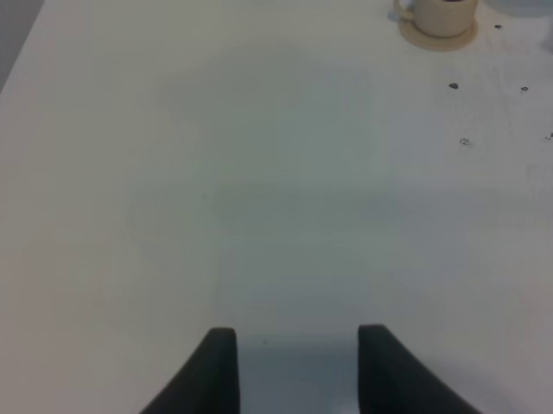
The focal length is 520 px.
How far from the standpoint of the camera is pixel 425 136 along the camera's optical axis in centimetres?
43.5

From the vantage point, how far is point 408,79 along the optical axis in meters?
0.470

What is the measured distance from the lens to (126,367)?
33.6cm

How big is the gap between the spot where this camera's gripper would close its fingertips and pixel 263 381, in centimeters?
22.2

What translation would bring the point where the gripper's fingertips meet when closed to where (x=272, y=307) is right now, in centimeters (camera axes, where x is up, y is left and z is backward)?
(-3.6, 0.9, -23.3)

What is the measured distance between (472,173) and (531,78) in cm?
12.7

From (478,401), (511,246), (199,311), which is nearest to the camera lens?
(478,401)

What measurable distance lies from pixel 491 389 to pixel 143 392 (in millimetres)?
216

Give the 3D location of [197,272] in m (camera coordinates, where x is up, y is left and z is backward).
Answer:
(-0.044, 0.059, -0.371)

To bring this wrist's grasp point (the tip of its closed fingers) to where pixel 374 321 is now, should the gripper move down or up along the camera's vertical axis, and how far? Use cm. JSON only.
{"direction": "down", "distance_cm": 4.4}

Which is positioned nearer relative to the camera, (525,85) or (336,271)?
(336,271)

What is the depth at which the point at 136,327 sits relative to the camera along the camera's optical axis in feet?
1.149

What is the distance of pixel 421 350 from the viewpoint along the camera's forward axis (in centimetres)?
34.0

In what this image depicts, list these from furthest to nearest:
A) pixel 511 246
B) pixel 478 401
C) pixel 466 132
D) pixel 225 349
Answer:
pixel 466 132, pixel 511 246, pixel 478 401, pixel 225 349

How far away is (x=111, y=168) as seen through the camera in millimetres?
420

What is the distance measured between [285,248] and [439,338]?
120 millimetres

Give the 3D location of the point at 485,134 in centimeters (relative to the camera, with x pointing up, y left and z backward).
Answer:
(6.3, -16.8, -43.5)

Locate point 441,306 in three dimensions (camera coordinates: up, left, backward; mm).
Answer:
(-65, -108, -356)

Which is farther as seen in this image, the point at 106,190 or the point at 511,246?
the point at 106,190

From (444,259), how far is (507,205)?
0.229 ft

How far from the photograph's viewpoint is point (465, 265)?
1.220ft

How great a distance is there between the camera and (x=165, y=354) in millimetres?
341

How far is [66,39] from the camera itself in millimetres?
502

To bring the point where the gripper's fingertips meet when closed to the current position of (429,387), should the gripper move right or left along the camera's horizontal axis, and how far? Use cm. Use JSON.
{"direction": "right", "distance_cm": 2.2}

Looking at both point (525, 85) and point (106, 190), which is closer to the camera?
point (106, 190)

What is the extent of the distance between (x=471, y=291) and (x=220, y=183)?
0.656ft

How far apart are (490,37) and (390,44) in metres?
0.094
